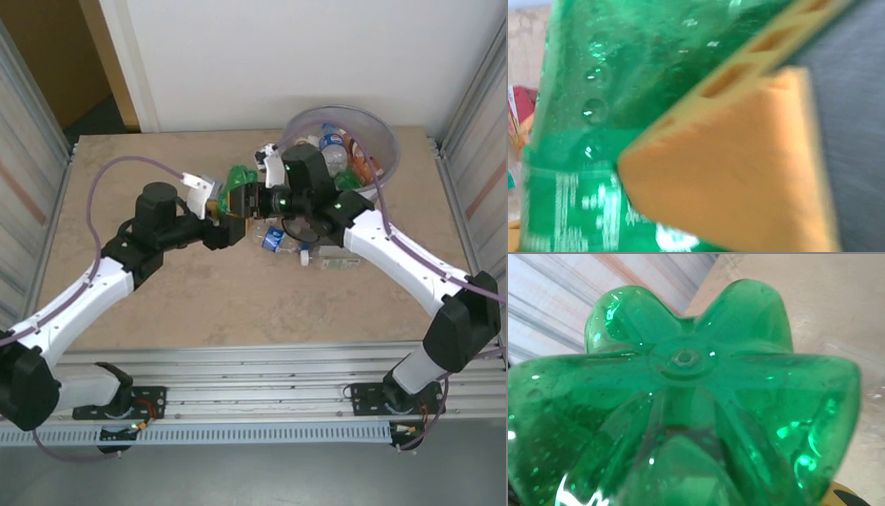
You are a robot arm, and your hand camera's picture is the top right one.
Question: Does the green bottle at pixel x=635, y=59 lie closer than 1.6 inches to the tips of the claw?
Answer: No

